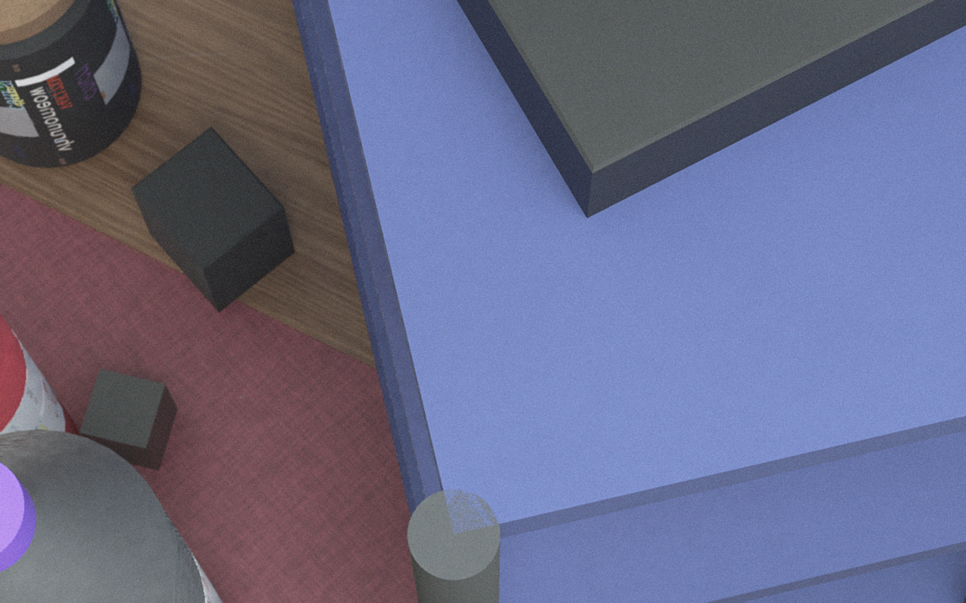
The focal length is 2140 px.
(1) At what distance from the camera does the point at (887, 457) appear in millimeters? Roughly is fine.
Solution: 577
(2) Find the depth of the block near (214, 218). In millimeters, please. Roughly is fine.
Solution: 872
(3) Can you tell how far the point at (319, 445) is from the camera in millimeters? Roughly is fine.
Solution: 900
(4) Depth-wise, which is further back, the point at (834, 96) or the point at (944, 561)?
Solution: point at (944, 561)
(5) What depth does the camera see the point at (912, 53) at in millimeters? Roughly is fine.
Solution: 452
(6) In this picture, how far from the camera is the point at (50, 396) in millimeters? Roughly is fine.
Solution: 837
